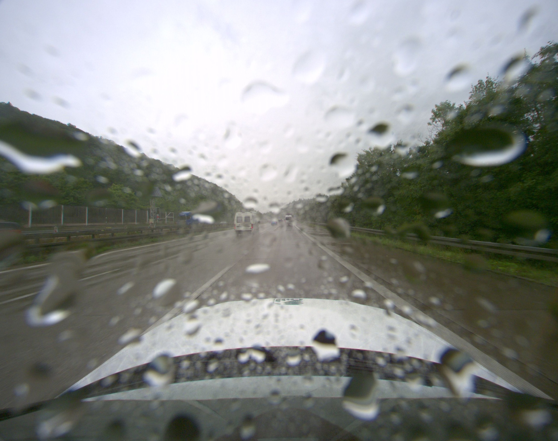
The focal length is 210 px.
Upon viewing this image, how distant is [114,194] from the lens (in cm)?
4827

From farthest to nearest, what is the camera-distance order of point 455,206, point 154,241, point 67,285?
point 154,241, point 455,206, point 67,285

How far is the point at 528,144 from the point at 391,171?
42.3ft

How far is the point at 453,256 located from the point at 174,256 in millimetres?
11376

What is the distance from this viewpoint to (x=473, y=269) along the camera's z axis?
6307mm

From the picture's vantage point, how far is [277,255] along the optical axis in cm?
914

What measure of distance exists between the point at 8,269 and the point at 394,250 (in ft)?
53.2

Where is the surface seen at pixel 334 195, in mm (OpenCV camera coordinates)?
(10702, -4840, 43755)

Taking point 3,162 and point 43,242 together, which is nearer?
point 43,242

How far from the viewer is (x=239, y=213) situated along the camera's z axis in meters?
20.3

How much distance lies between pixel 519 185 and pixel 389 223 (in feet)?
38.9

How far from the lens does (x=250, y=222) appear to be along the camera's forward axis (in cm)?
2018

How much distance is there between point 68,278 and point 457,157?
19.3 m

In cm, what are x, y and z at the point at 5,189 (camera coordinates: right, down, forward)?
(-3614, -385, 2719)

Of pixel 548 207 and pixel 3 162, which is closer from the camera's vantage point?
pixel 548 207

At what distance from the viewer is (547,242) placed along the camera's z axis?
8173mm

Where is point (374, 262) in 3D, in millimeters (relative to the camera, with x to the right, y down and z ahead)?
(3233, 1498, 7364)

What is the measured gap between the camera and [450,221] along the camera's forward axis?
41.8 feet

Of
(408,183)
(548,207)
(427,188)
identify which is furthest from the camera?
(408,183)

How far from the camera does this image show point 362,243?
15293 mm

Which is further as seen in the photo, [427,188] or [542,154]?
[427,188]

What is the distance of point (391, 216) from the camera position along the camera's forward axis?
19293 mm

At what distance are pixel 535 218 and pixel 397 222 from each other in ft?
33.8
